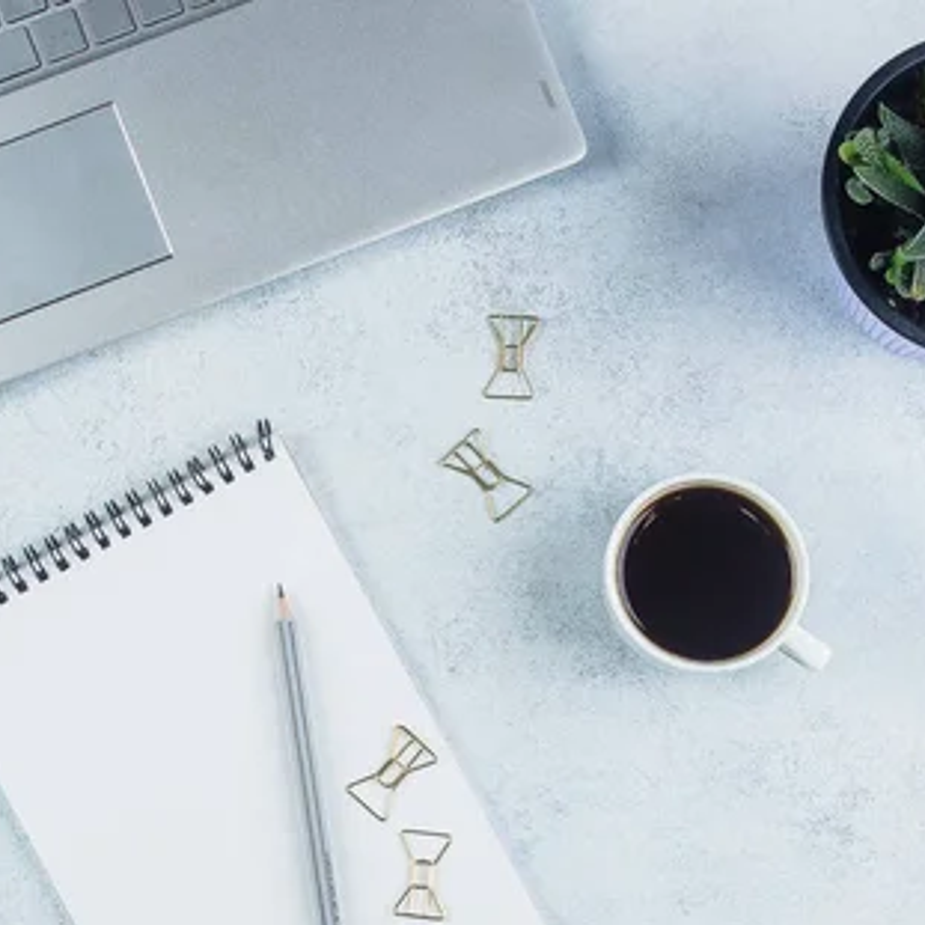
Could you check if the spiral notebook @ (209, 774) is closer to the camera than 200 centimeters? Yep.
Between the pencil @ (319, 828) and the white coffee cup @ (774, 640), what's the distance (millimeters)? The distance is about 183 millimeters.
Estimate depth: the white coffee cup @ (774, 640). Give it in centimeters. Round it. 86 centimeters.
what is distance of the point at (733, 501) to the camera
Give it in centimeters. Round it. Roughly 87 centimeters.
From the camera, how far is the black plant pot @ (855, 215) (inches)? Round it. Depth: 34 inches.
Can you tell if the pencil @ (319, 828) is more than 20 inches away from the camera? Yep.
